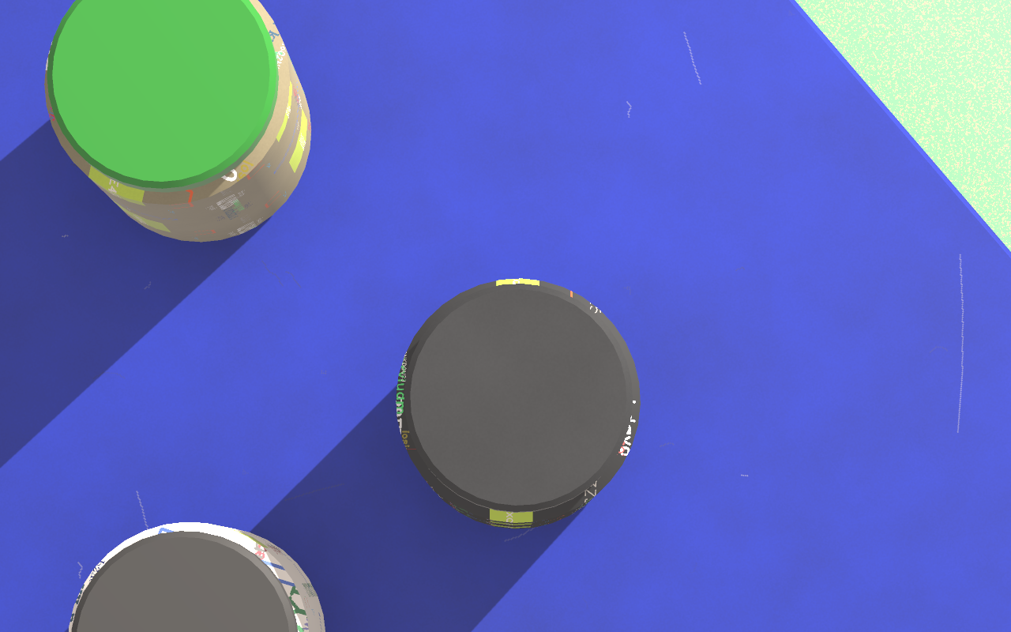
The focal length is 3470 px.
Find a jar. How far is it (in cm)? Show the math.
Pixel: (517, 402)
Edge pixels: (431, 487), (603, 314)
Span in the image = √((603 − 431)² + (487 − 314)²) = 244 px
Real span ≈ 7.9 cm
Distance = focal length × real span / span in the image = 3470 × 7.9 / 244 = 112.3 cm
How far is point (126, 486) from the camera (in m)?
1.25
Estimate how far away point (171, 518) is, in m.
1.25
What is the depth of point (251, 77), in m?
1.11
